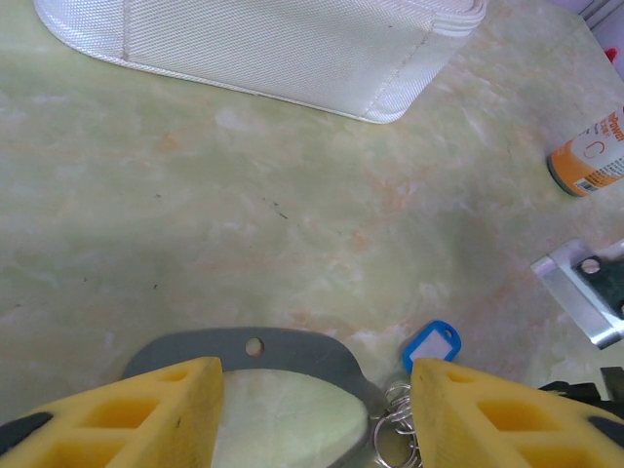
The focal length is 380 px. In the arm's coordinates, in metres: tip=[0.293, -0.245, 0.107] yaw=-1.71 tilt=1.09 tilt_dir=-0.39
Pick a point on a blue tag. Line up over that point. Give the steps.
Blue tag: pixel (439, 341)
Where the gripper would land: (226, 394)
Offset right in the image ≈ 0.121 m
Offset up in the image ≈ 0.036 m
Image right, in the arm's axes = (cos(yaw), sin(yaw)) = (cos(-1.71), sin(-1.71)) = (-0.139, -0.990)
Image up, in the arm's axes = (-sin(yaw), cos(yaw)) = (0.990, -0.139)
Move = offset right × image right + offset up × image up = 0.121 × (-0.139, -0.990) + 0.036 × (0.990, -0.139) = (0.019, -0.125) m
New position = tip + move = (0.293, -0.245) + (0.019, -0.125) = (0.312, -0.370) m
Distance to move = √(0.019² + (-0.125)²) = 0.126 m
Lined up before moving (within 0.02 m)? 0.126 ≥ 0.02, so no
